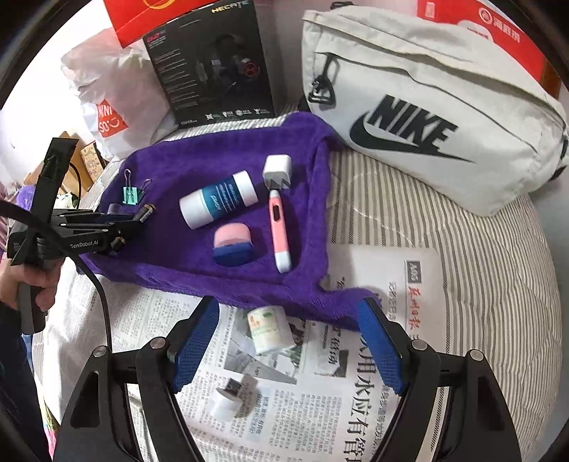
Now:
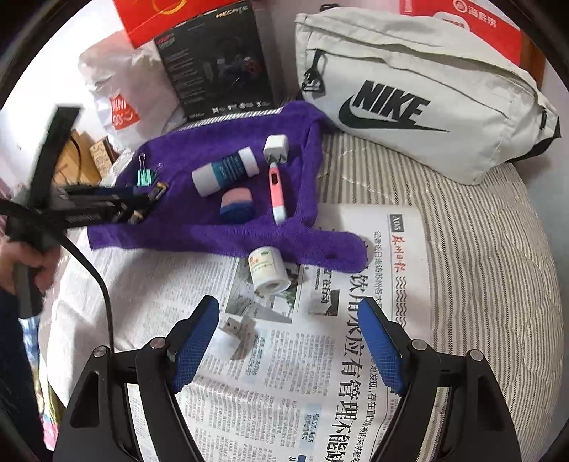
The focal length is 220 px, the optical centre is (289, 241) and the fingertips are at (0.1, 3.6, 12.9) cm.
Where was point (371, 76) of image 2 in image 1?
[392, 91]
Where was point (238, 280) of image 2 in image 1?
[237, 334]
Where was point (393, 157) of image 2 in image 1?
[409, 184]
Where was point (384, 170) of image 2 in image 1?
[399, 199]
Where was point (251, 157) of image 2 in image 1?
[249, 185]
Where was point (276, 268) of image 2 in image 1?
[281, 332]
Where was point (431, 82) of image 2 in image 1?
[460, 104]
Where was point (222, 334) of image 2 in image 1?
[223, 398]
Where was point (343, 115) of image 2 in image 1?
[355, 133]
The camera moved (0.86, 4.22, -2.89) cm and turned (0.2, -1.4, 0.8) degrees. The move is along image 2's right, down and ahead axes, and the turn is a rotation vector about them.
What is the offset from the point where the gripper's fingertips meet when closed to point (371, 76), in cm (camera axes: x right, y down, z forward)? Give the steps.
Same point in image 1: (392, 91)
Lens distortion: large, but it mostly cancels out here
With the camera's turn undone = (392, 91) rotated by (-0.2, 1.4, -0.8) degrees = (396, 89)
Parallax in x = 396 - 371 = 25 px
Pixels from centre = 396 - 289 = 107 px
Depth = (focal length * move right - pixels from centre * move ahead) / parallax = (220 * 0.86 - 107 * (-2.89)) / 25 = (189.2 - (-309.23)) / 25 = 498.43 / 25 = 19.9 cm
Right of the camera ≈ 10.2 cm
Down from the camera ≈ -20.3 cm
Offset = (right, down, depth) - fingertips = (10.2, -20.3, 19.9) - (0.1, 3.6, 12.9) = (10.1, -23.9, 7.0) cm
Between the fingers? no
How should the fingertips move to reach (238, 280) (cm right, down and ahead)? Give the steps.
Same point in image 1: (237, 334)
Lens distortion: too large to triangulate
Estimated depth ≈ 19.7 cm
Right of the camera ≈ -4.7 cm
Down from the camera ≈ 3.6 cm
Offset = (right, down, depth) - fingertips = (-4.7, 3.6, 19.7) - (0.1, 3.6, 12.9) = (-4.8, 0.0, 6.8) cm
Between the fingers? no
